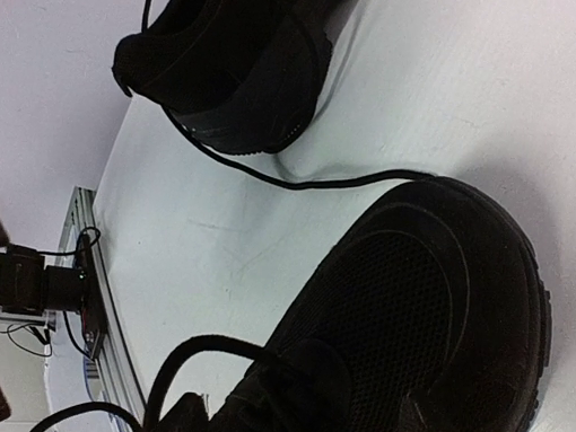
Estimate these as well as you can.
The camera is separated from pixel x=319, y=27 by 22.3 cm.
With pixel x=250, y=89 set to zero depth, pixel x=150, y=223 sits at 18.4 cm.
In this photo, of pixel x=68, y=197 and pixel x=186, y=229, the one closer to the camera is pixel x=186, y=229.
